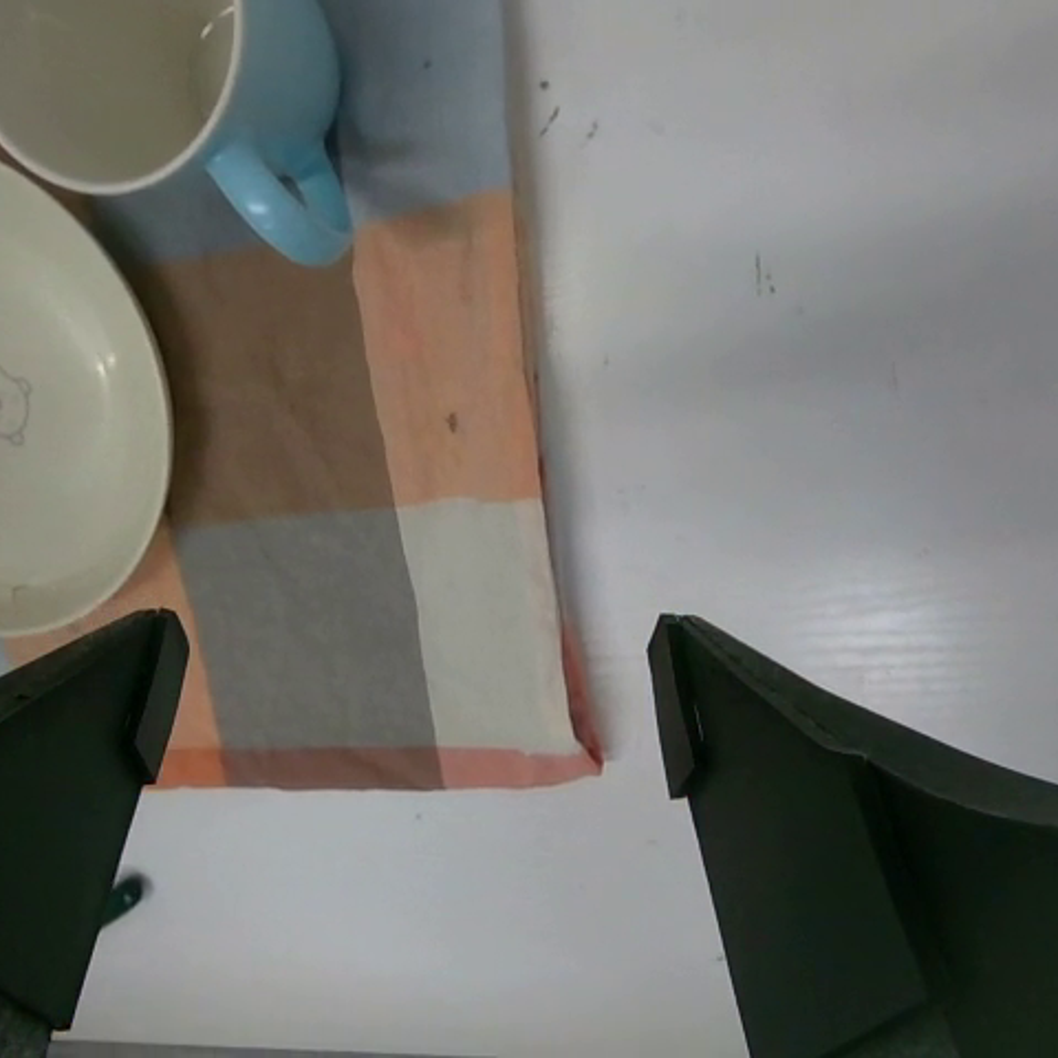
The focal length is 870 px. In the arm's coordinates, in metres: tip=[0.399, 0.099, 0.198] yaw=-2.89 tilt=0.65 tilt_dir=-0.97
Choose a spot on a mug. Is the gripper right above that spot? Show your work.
Mug: at (106, 93)
Spot straight below the gripper: (557, 449)
Gap right in the image ≈ -0.130 m
Gap up in the image ≈ 0.114 m
Image right, in the arm's axes = (cos(yaw), sin(yaw)) = (cos(-2.89), sin(-2.89)) = (-0.969, -0.249)
Image up, in the arm's axes = (-sin(yaw), cos(yaw)) = (0.249, -0.969)
Move = gap right · image right + gap up · image up = -0.130 · (-0.969, -0.249) + 0.114 · (0.249, -0.969) = (0.154, -0.078) m
Target = tip + move = (0.399, 0.099) + (0.154, -0.078) = (0.553, 0.021) m
Distance to move = √(0.154² + (-0.078)²) = 0.173 m
Lined up (within 0.02 m)? 0.173 ≥ 0.02, so no
